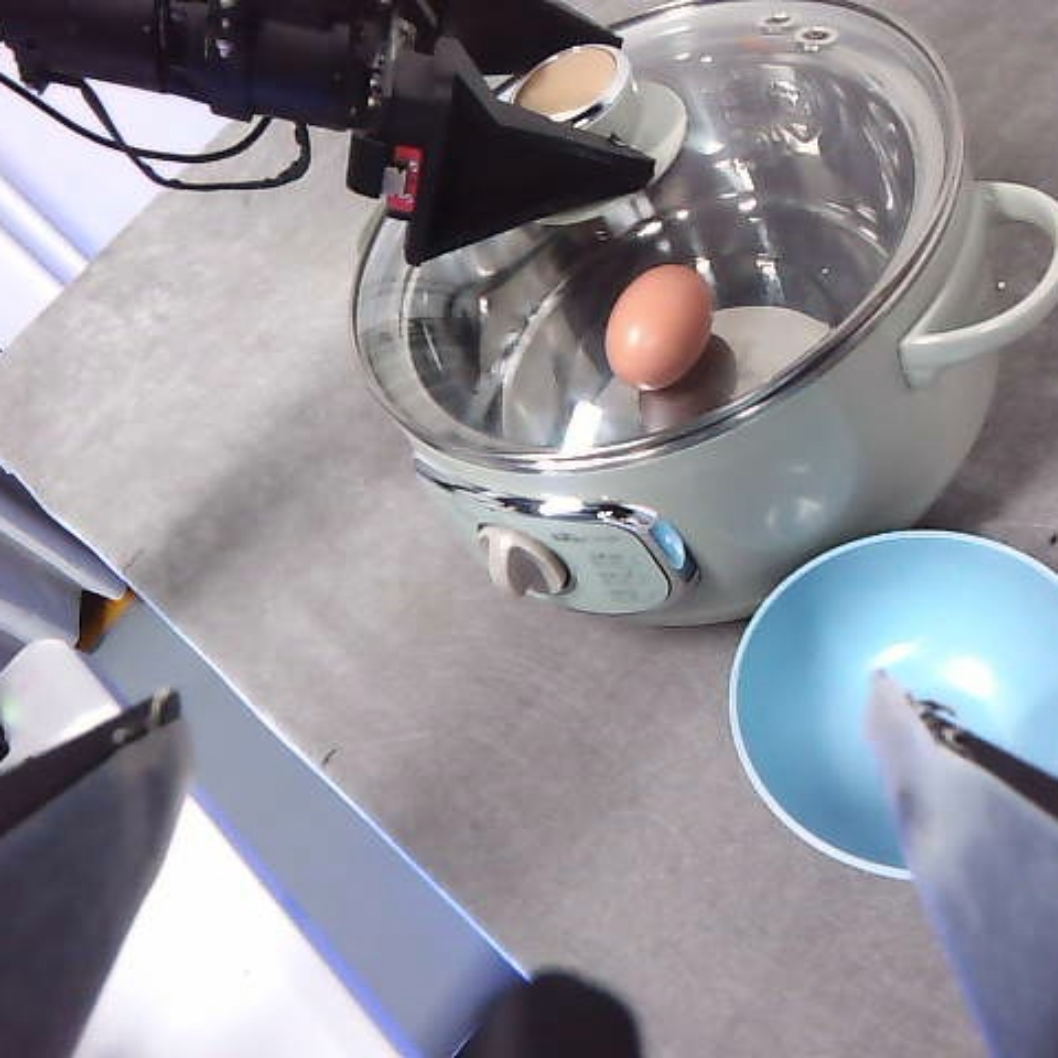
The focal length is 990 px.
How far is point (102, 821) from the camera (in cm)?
10.6
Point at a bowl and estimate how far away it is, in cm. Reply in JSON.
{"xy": [966, 618], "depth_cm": 36.0}
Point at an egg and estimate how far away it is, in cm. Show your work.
Position in the image: (662, 314)
Edges: (630, 384), (688, 267)
Size in the image = √((688 - 630)² + (384 - 267)²) = 131 px
Actual size ≈ 5.5 cm
Distance from the camera = focal length × actual size / size in the image = 990 × 5.5 / 131 = 41.6 cm
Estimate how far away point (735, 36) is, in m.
0.40
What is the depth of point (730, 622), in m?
0.43
